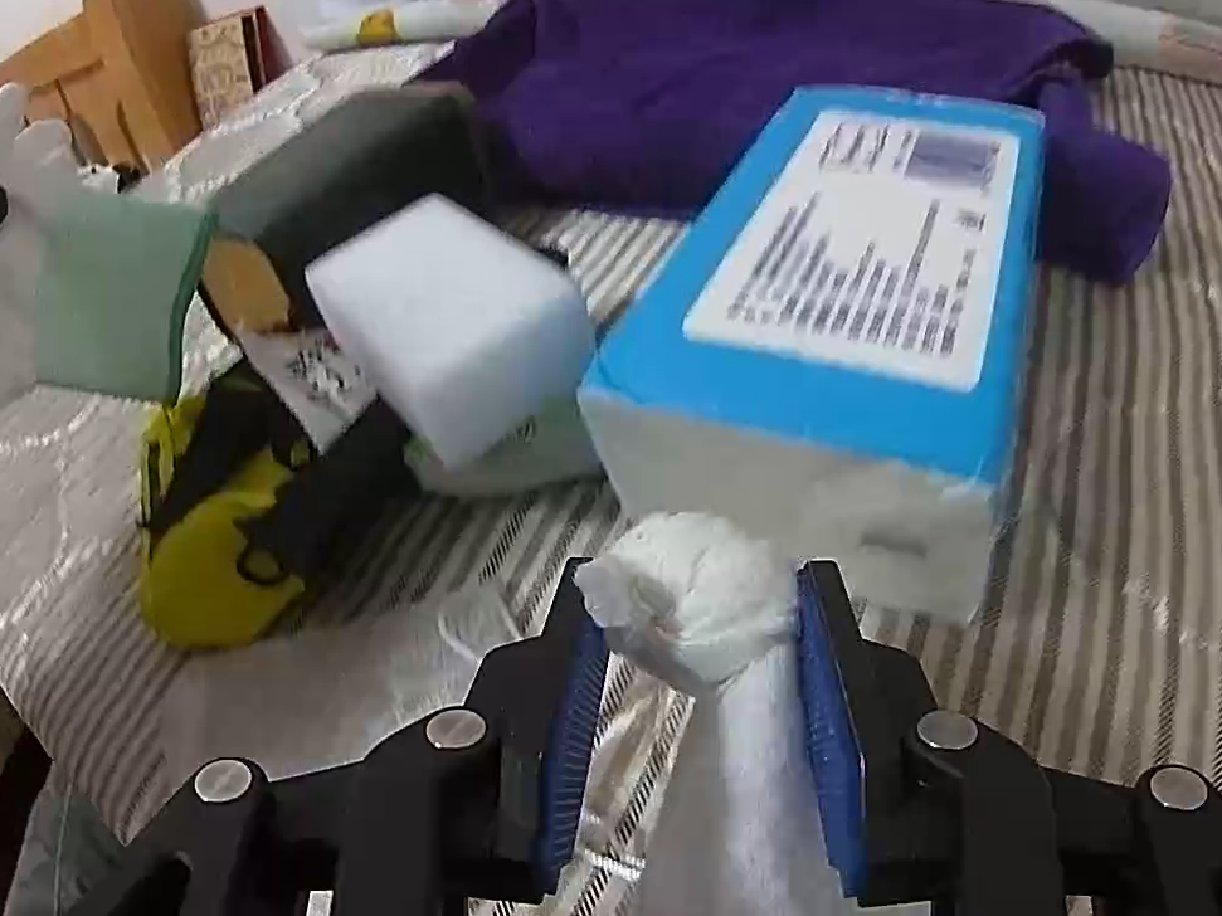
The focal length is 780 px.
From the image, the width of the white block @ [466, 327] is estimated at 0.054 metres.
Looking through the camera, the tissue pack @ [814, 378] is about 0.154 metres away.
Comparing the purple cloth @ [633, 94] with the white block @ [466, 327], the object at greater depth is the purple cloth.
